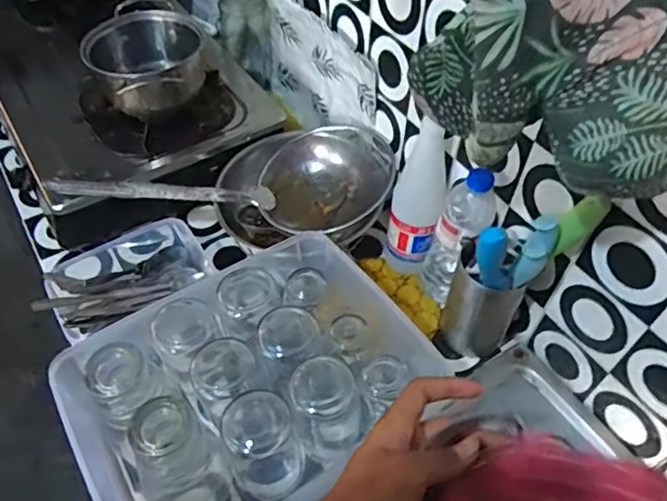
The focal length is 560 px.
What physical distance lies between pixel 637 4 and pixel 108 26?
0.746m

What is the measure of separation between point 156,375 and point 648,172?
557mm

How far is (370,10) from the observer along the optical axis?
74.5cm

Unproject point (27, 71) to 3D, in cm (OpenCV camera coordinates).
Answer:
(-58.3, -34.1, 106.6)

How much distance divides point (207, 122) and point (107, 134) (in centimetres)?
15.1

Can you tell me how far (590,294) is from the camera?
63.0cm

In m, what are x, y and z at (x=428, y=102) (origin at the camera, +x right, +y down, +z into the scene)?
(0.077, -0.120, 0.453)

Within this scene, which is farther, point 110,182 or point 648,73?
point 110,182

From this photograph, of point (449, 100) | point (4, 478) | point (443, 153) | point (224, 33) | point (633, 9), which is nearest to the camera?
point (633, 9)

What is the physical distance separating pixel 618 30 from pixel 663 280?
0.278 meters

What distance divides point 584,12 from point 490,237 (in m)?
0.214

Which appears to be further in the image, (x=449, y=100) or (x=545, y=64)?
(x=449, y=100)

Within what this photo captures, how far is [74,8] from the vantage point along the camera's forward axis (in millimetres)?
1111

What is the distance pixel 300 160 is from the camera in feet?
2.967

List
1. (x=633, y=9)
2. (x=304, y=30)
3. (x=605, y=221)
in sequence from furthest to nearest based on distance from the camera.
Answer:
(x=304, y=30), (x=605, y=221), (x=633, y=9)

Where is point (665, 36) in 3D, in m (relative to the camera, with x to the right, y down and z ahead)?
(0.213, -0.137, 0.359)

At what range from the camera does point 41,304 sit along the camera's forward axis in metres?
0.687

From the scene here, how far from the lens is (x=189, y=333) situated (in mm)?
672

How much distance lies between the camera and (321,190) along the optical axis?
0.913 m

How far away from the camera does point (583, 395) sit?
70.3 centimetres

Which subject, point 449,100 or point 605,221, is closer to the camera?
point 449,100

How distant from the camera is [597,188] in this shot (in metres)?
0.423

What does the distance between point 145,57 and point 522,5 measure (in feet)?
2.364
